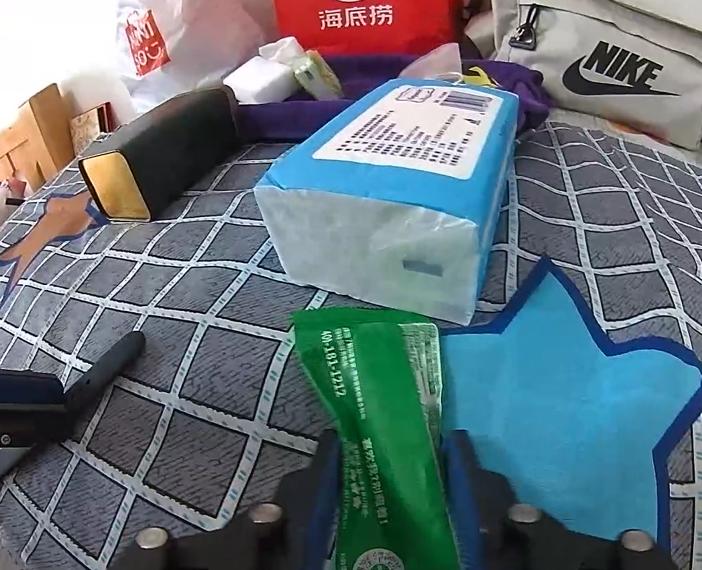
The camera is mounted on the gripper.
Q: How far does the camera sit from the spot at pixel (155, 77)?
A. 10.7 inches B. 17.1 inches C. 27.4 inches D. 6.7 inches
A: B
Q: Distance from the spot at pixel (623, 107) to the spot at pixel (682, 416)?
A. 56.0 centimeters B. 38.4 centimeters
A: B
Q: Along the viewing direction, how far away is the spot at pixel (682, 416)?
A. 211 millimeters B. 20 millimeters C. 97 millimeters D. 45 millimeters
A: C
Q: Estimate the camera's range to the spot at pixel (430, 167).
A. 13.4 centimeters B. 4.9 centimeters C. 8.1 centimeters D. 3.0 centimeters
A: A
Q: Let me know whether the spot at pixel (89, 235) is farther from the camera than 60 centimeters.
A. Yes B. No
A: B
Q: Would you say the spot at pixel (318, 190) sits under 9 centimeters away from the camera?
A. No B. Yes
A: A
